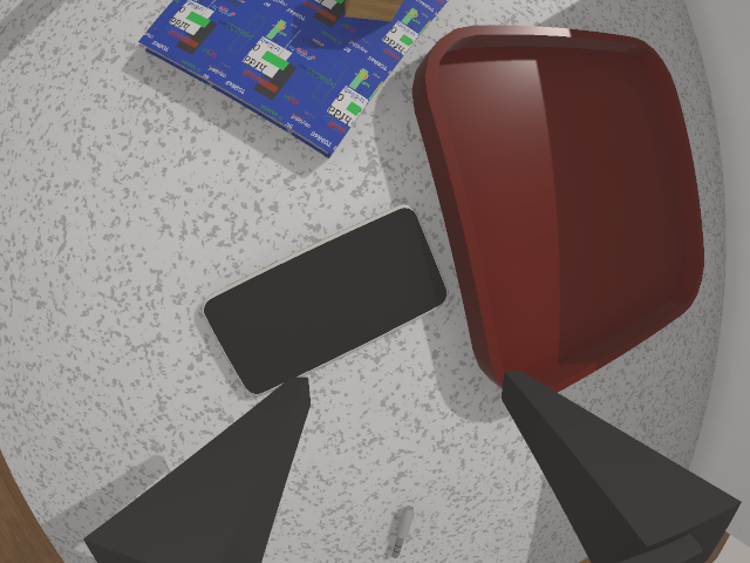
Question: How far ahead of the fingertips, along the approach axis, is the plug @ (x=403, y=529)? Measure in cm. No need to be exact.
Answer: 9 cm

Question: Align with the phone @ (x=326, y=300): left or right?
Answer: Left

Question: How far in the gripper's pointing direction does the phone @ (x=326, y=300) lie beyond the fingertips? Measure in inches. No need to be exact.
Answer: 4 in

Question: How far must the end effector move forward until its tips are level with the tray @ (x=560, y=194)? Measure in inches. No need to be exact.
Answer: 6 in

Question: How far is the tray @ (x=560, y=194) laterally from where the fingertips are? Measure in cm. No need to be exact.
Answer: Right 13 cm

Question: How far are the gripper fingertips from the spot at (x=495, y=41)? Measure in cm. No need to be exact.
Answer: 25 cm

